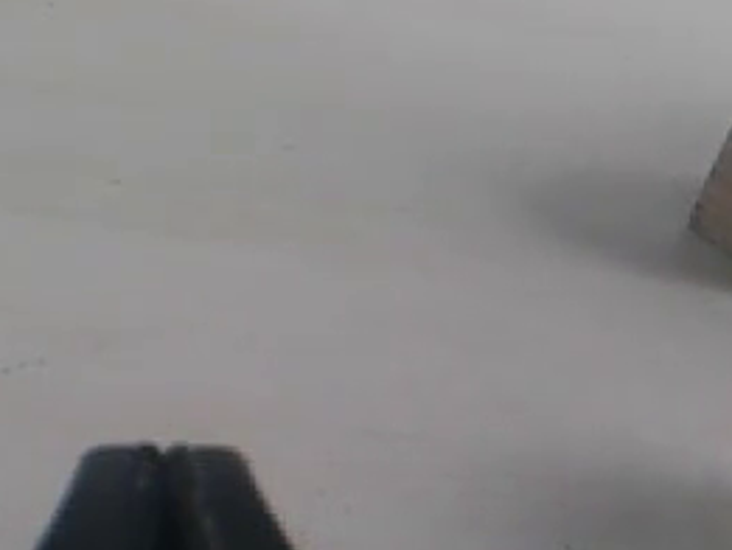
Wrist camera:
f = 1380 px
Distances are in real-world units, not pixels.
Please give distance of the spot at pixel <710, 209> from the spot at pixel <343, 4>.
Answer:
17.5 centimetres
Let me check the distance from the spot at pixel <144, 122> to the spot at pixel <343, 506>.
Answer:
17.5 centimetres
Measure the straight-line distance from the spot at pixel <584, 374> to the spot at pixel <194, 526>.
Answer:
33.7 centimetres
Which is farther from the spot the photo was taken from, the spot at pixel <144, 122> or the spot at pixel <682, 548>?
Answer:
the spot at pixel <144, 122>
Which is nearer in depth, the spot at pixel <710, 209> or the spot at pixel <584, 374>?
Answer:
the spot at pixel <584, 374>
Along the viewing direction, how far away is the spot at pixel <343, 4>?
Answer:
58.0 centimetres
